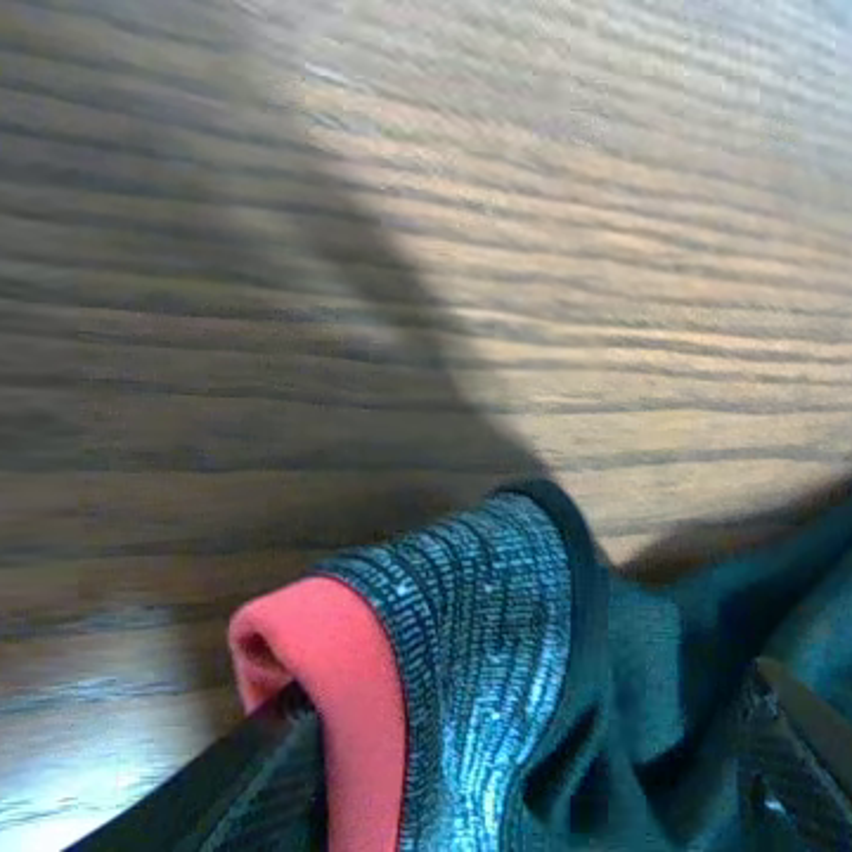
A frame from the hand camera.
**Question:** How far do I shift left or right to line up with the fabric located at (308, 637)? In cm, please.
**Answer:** My estimate is 2.5cm to the left.

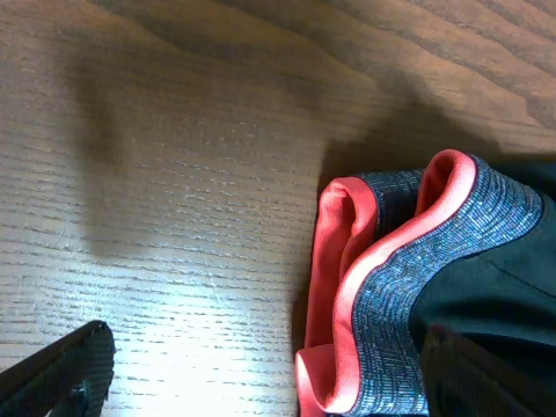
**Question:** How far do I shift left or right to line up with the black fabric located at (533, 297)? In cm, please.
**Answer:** My estimate is 13.2cm to the right.

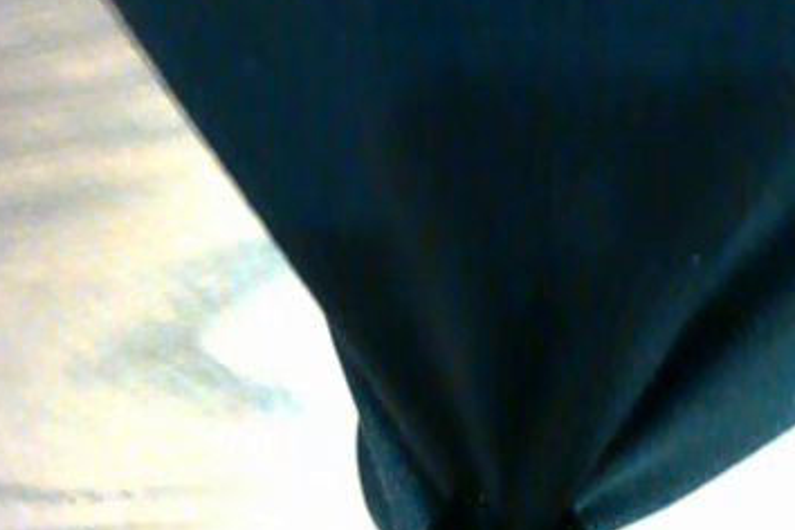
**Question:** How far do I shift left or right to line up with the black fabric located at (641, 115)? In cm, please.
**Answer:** My estimate is 2.5cm to the right.

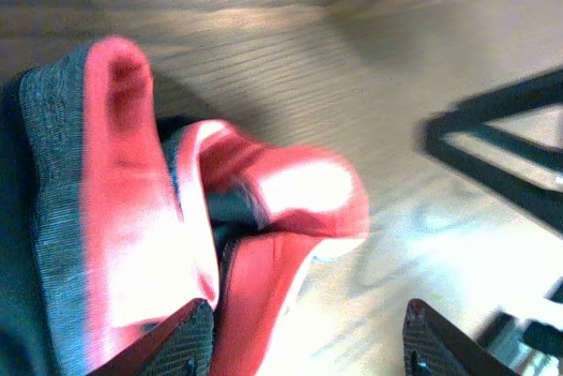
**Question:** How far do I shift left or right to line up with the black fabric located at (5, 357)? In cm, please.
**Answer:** My estimate is 14.3cm to the left.

